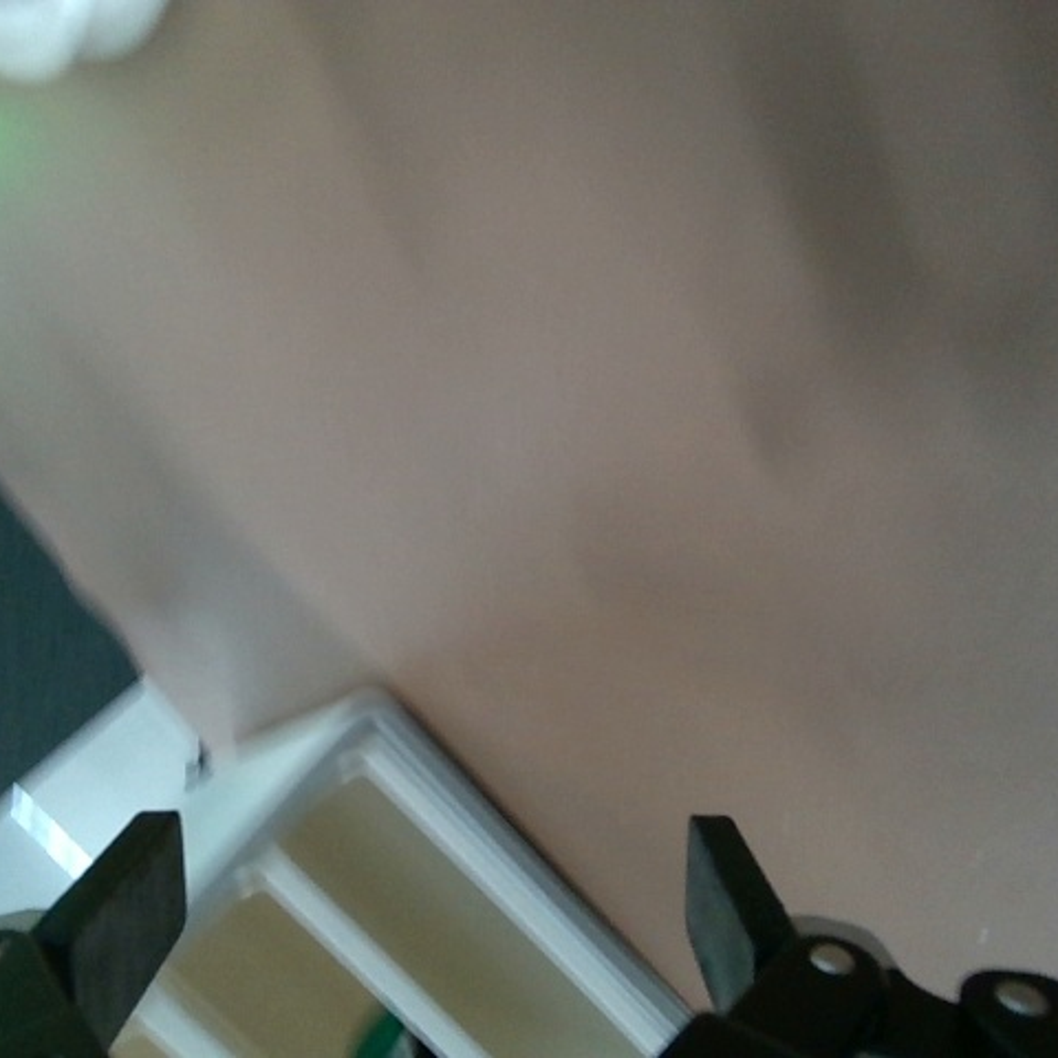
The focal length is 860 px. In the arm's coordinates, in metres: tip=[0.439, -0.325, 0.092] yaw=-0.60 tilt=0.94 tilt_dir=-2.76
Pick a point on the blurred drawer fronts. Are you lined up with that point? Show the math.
Blurred drawer fronts: at (397, 849)
Where the gripper would land, going straight down: (681, 550)
Error right in the image ≈ -0.091 m
Error up in the image ≈ -0.235 m
Image right, in the arm's axes = (cos(yaw), sin(yaw)) = (cos(-0.60), sin(-0.60)) = (0.825, -0.565)
Image up, in the arm's axes = (-sin(yaw), cos(yaw)) = (0.565, 0.825)
Move = error right · image right + error up · image up = -0.091 · (0.825, -0.565) + (-0.235) · (0.565, 0.825) = (-0.208, -0.142) m
Goal = tip + move = (0.439, -0.325) + (-0.208, -0.142) = (0.231, -0.467) m
Length of the move = √((-0.208)² + (-0.142)²) = 0.252 m
Lined up (within 0.02 m)? 0.252 ≥ 0.02, so no
